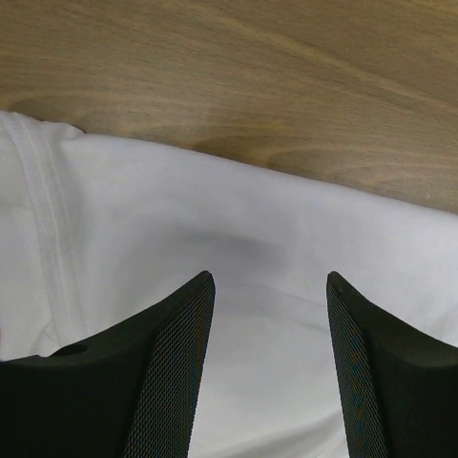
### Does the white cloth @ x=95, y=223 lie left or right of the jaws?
left

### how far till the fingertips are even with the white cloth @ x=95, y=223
3.3cm

